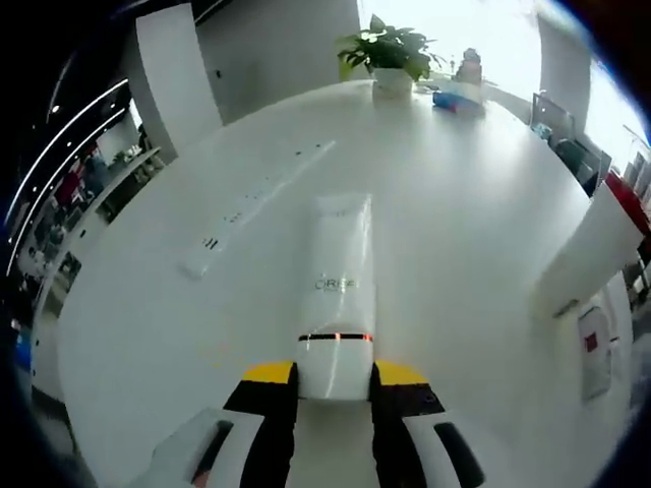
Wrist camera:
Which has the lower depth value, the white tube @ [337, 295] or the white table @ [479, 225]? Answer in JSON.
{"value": "white tube"}
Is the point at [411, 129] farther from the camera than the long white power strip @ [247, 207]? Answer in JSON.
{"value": true}
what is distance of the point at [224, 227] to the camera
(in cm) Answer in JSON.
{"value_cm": 21.9}
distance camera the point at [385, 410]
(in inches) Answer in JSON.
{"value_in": 2.5}
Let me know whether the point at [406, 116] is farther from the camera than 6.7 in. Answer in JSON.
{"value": true}
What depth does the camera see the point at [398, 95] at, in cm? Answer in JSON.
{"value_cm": 56.7}
